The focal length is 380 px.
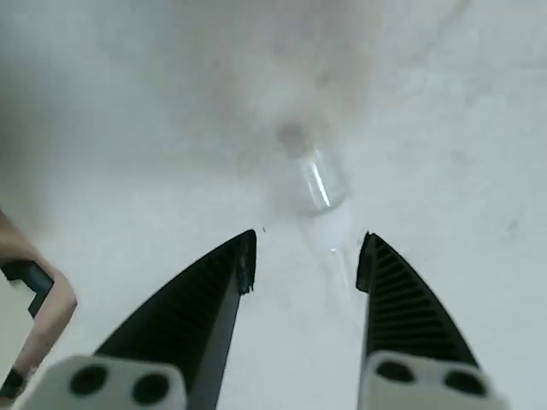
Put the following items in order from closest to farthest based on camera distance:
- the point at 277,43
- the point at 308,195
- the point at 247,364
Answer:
the point at 277,43 < the point at 308,195 < the point at 247,364

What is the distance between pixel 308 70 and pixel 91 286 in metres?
0.14

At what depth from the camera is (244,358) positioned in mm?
219

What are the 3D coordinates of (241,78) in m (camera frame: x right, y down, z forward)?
(-0.016, -0.052, 0.157)

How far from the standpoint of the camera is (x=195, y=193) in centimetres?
17.4

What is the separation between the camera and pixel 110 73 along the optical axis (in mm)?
149

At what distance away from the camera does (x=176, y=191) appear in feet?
0.57

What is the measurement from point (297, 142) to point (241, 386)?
0.15m

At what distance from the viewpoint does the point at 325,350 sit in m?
0.22

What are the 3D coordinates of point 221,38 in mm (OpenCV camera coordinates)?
(-23, -65, 150)

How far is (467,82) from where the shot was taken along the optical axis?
16.9 cm

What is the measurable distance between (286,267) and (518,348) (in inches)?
6.35

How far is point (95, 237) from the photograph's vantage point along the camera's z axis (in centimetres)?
17.5

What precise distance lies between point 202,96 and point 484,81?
123 mm

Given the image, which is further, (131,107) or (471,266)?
(471,266)

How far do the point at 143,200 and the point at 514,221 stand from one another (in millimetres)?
185

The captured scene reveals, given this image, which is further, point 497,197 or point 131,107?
point 497,197

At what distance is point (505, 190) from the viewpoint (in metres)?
0.19

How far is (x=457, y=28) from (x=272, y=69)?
79 mm

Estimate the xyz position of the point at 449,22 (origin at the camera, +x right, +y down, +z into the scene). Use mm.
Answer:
(69, -75, 159)

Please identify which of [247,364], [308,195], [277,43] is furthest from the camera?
[247,364]

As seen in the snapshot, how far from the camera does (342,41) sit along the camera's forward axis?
0.519ft

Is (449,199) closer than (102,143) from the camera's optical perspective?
No
